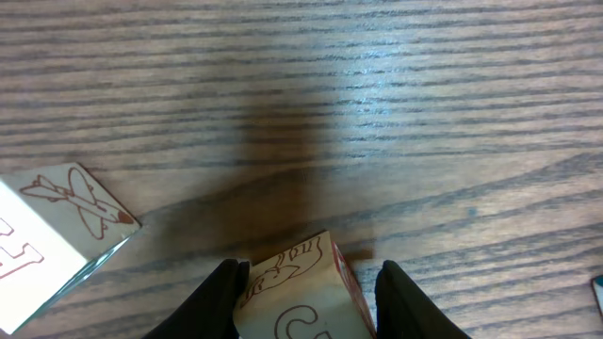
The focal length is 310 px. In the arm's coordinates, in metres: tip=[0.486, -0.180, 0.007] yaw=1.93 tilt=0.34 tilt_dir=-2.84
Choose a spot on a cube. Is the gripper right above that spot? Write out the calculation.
Cube: at (302, 302)
Spot straight below the gripper: (299, 278)
Offset right in the picture: about 0.001 m
Offset up in the picture: about 0.003 m
Picture right, in the arm's axes = (cos(yaw), sin(yaw)) = (cos(1.93), sin(1.93)) = (-0.352, 0.936)
Picture up, in the arm's axes = (-sin(yaw), cos(yaw)) = (-0.936, -0.352)
Move = offset right * picture right + offset up * picture up = 0.001 * (-0.352, 0.936) + 0.003 * (-0.936, -0.352) = (-0.003, 0.000) m
Goal = tip + move = (0.486, -0.180) + (-0.003, 0.000) = (0.483, -0.180) m
Distance to move = sqrt((-0.003)^2 + 0.000^2) = 0.003 m
Lined up (within 0.02 m)? 0.003 < 0.02, so yes
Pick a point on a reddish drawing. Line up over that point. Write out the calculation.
Reddish drawing: at (99, 213)
Spot straight below the gripper: (299, 278)
Offset right in the picture: about -0.059 m
Offset up in the picture: about 0.021 m
Picture right, in the arm's axes = (cos(yaw), sin(yaw)) = (cos(1.93), sin(1.93)) = (-0.352, 0.936)
Picture up, in the arm's axes = (-sin(yaw), cos(yaw)) = (-0.936, -0.352)
Move = offset right * picture right + offset up * picture up = -0.059 * (-0.352, 0.936) + 0.021 * (-0.936, -0.352) = (0.001, -0.063) m
Goal = tip + move = (0.486, -0.180) + (0.001, -0.063) = (0.487, -0.243) m
Distance to move = sqrt(0.001^2 + (-0.063)^2) = 0.063 m
Lined up already (within 0.02 m)? 0.063 >= 0.02, so no
